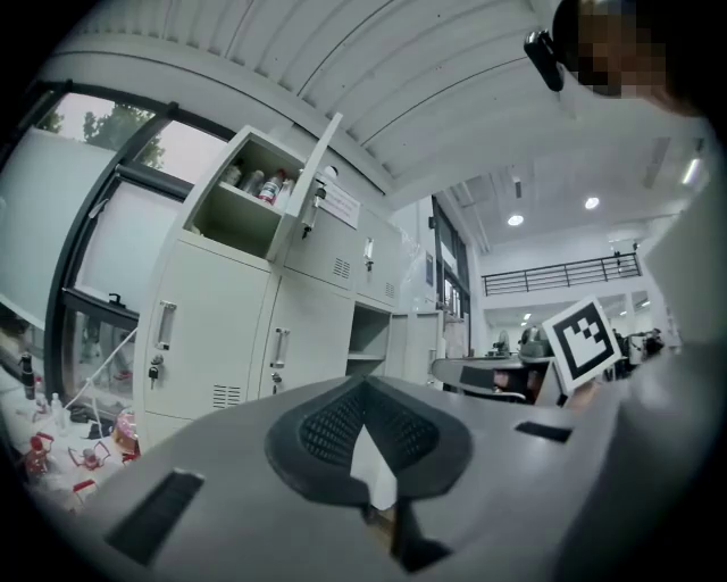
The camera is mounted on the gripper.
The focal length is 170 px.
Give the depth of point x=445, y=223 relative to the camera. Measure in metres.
4.29 m
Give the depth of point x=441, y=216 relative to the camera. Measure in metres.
4.08 m
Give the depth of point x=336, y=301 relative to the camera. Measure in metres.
0.60 m
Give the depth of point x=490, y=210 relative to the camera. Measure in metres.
4.33 m
